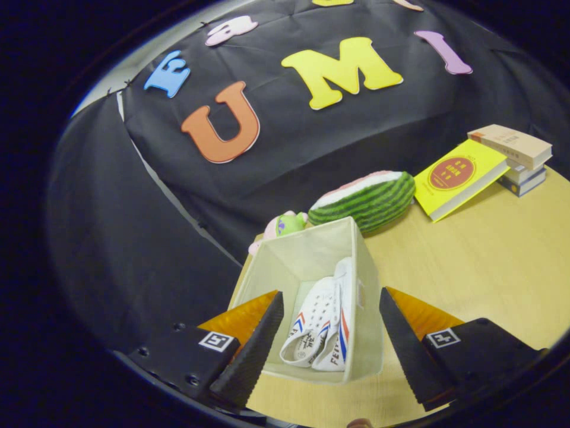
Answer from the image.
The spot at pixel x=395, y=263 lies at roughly 0.336 meters from the camera.
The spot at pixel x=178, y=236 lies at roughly 0.778 meters from the camera.
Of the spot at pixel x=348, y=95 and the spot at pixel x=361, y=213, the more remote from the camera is the spot at pixel x=348, y=95.
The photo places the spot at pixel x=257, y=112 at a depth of 0.581 meters.
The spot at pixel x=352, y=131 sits 0.551 meters from the camera.
